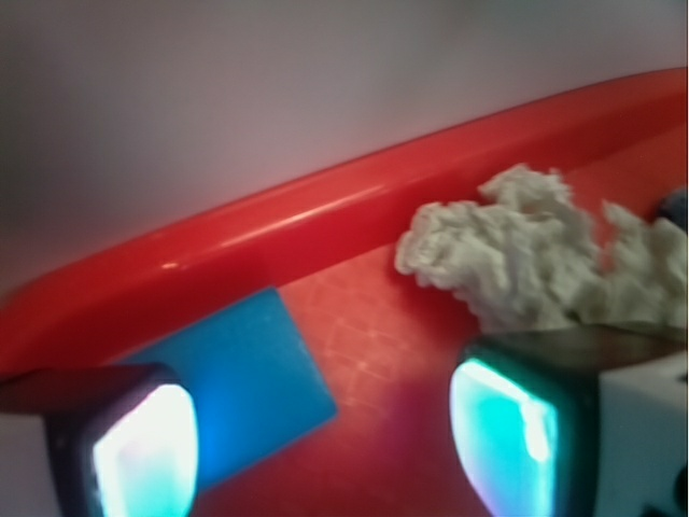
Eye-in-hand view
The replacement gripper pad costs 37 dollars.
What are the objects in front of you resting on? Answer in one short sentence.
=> They are resting in a red tray with a raised rim.
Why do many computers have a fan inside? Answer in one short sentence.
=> The fan moves air over the hot parts to keep them from overheating.
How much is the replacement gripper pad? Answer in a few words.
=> 37 dollars
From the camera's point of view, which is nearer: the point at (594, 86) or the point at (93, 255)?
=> point at (93, 255)
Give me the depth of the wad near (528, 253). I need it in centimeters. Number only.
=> 6.8
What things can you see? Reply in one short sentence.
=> I can see a flat-sided blue object, a crumpled off-white wad, part of a dark object and a red tray, along with my gripper's fingers.
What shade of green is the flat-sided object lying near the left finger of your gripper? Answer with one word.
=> Blue
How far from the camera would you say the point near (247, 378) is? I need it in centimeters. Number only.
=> 7.6
